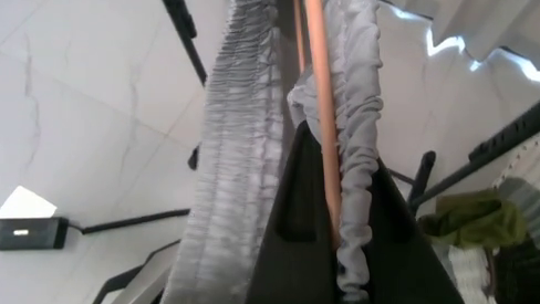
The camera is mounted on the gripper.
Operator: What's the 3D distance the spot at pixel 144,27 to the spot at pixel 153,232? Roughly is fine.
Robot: 83 centimetres
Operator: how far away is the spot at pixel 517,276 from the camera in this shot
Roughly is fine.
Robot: 102 centimetres
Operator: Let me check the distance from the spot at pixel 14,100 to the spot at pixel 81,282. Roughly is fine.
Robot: 74 centimetres
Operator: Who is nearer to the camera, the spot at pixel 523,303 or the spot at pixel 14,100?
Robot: the spot at pixel 523,303
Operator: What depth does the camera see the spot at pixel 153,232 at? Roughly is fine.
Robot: 122 centimetres
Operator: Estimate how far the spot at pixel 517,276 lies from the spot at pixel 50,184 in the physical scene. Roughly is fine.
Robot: 153 centimetres
